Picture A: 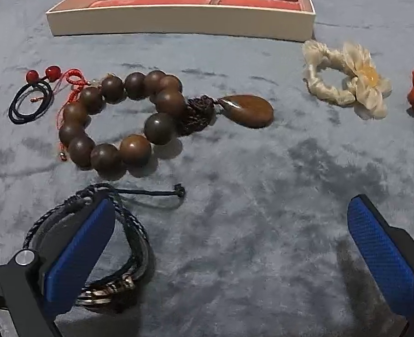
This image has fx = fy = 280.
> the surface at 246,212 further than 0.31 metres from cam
No.
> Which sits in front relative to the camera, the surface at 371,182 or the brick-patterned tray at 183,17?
The surface at 371,182.
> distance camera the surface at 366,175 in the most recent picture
0.165 metres.
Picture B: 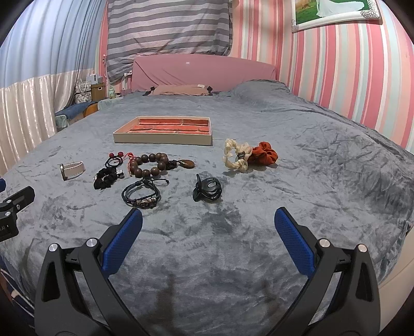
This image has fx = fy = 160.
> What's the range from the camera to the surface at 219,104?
1.211 metres.
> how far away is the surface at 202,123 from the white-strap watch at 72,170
0.546 metres.
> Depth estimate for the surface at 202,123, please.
0.693 metres.
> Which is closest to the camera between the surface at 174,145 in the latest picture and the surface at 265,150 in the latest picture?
The surface at 265,150 in the latest picture.
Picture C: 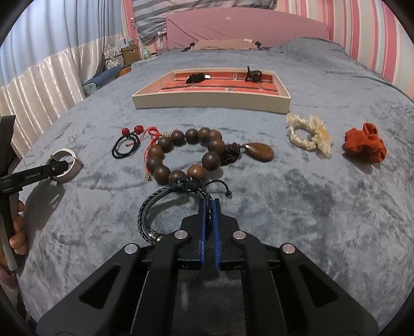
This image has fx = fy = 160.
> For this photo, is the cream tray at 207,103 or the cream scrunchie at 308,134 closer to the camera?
The cream scrunchie.
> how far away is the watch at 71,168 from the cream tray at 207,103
0.271 metres.
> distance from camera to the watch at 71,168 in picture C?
0.191 metres.
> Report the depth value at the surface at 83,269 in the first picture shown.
0.086 metres.
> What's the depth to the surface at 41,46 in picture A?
0.295 metres.
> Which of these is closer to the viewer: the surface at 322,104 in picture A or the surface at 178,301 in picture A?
The surface at 178,301 in picture A.
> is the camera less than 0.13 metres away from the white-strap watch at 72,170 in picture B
No.
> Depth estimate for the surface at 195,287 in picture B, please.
0.147 metres.
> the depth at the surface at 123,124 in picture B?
0.670 metres.
